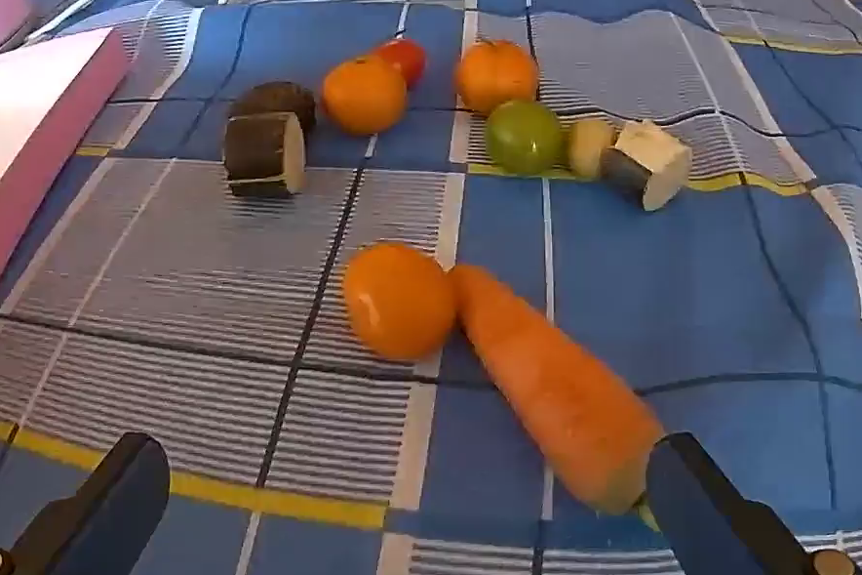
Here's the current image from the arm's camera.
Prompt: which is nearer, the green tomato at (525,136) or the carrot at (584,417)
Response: The carrot, I think.

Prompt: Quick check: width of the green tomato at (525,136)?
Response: Just about 0.032 m.

